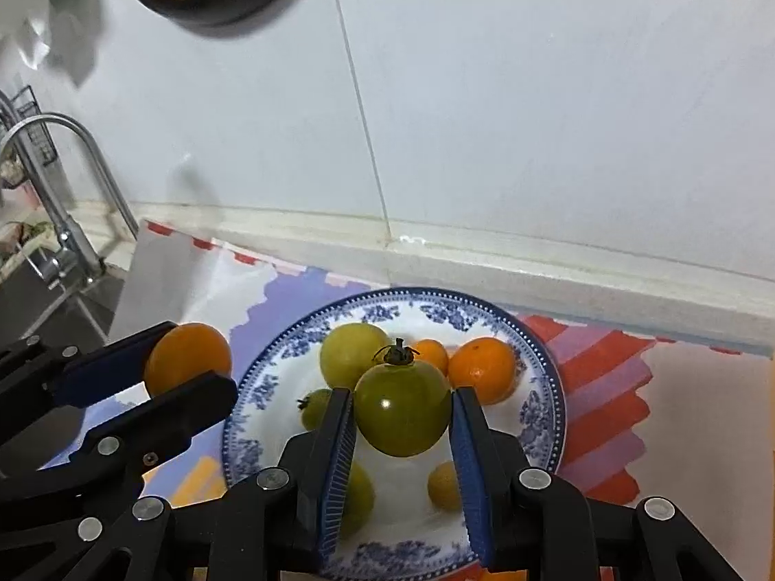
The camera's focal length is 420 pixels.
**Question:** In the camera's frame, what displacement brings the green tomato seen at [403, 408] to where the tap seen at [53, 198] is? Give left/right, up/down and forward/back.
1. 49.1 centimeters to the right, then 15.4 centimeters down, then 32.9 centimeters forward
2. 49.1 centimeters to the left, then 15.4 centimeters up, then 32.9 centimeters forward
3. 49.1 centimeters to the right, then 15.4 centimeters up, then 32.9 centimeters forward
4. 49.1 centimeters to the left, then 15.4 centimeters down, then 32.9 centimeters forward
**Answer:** 2. 49.1 centimeters to the left, then 15.4 centimeters up, then 32.9 centimeters forward

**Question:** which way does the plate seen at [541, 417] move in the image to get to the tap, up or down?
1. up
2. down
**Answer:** 1. up

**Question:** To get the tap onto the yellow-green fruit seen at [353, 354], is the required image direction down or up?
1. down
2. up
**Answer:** 1. down

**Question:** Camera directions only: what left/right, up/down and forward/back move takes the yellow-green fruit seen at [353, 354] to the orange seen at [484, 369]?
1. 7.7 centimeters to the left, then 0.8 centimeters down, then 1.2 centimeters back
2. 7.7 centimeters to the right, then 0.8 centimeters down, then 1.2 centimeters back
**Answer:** 2. 7.7 centimeters to the right, then 0.8 centimeters down, then 1.2 centimeters back

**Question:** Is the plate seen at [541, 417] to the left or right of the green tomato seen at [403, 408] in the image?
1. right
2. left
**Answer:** 1. right

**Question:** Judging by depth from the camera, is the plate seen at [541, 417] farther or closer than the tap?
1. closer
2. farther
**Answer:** 1. closer

